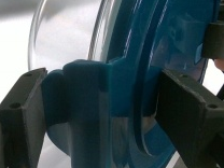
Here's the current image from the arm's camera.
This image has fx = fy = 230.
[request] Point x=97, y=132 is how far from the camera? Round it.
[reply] Its depth is about 9 cm.
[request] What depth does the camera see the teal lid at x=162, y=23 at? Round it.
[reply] That's 10 cm.
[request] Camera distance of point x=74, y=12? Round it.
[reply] I'd say 12 cm.
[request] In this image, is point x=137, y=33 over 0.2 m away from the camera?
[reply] No
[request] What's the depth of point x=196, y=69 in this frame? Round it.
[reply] 17 cm from the camera.
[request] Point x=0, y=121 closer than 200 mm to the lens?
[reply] Yes
